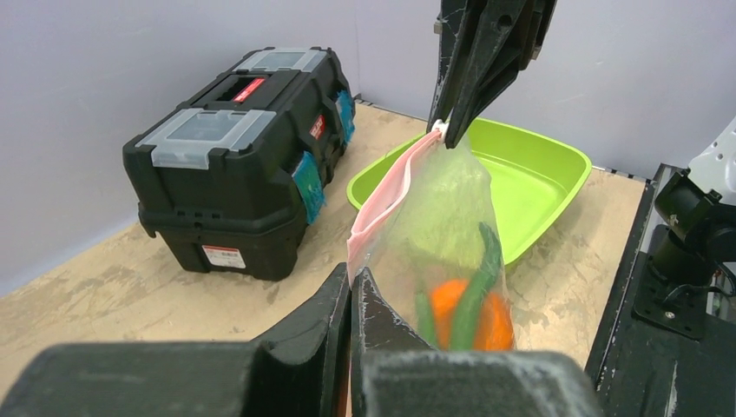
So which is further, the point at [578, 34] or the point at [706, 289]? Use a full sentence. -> Comparing the point at [578, 34] with the point at [706, 289], the object at greater depth is the point at [578, 34].
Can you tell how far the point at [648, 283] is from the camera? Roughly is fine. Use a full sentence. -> The camera is separated from the point at [648, 283] by 49 cm.
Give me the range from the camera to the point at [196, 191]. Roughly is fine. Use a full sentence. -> As far as I can tell, the point at [196, 191] is 44 cm from the camera.
